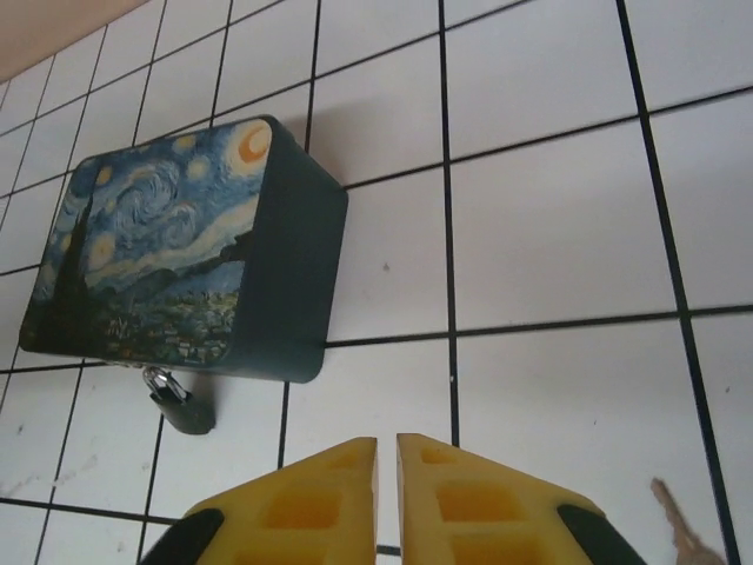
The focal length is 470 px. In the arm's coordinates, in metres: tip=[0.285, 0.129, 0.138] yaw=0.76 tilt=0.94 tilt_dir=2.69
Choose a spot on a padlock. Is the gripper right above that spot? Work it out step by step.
Padlock: pixel (190, 414)
Spot straight below the gripper: (519, 468)
Offset right in the image ≈ -0.178 m
Offset up in the image ≈ 0.032 m
Image right, in the arm's axes = (cos(yaw), sin(yaw)) = (cos(0.76), sin(0.76)) = (0.725, 0.689)
Image up, in the arm's axes = (-sin(yaw), cos(yaw)) = (-0.689, 0.725)
Move = offset right × image right + offset up × image up = -0.178 × (0.725, 0.689) + 0.032 × (-0.689, 0.725) = (-0.151, -0.099) m
Goal = tip + move = (0.285, 0.129) + (-0.151, -0.099) = (0.134, 0.030) m
Length of the move = √((-0.151)² + (-0.099)²) = 0.181 m
Lined up (within 0.02 m)? 0.181 ≥ 0.02, so no
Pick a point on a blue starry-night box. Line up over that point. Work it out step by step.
Blue starry-night box: pixel (192, 252)
Spot straight below the gripper: (519, 468)
Offset right in the image ≈ -0.127 m
Offset up in the image ≈ 0.100 m
Image right, in the arm's axes = (cos(yaw), sin(yaw)) = (cos(0.76), sin(0.76)) = (0.725, 0.689)
Image up, in the arm's axes = (-sin(yaw), cos(yaw)) = (-0.689, 0.725)
Move = offset right × image right + offset up × image up = -0.127 × (0.725, 0.689) + 0.100 × (-0.689, 0.725) = (-0.161, -0.015) m
Goal = tip + move = (0.285, 0.129) + (-0.161, -0.015) = (0.124, 0.114) m
Length of the move = √((-0.161)² + (-0.015)²) = 0.162 m
Lined up before moving (within 0.02 m)? 0.162 ≥ 0.02, so no
